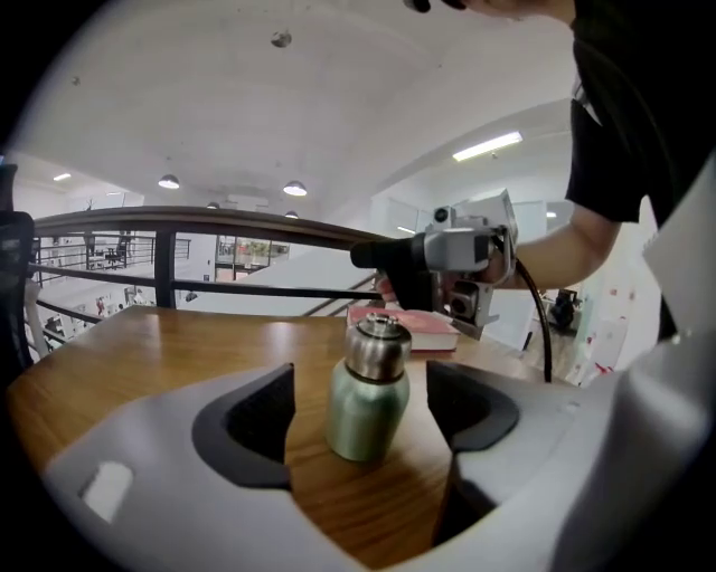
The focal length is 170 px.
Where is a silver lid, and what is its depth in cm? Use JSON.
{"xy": [376, 344], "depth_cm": 11.0}
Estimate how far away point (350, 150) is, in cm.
318.4
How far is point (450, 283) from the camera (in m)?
0.177
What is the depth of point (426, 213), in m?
3.855
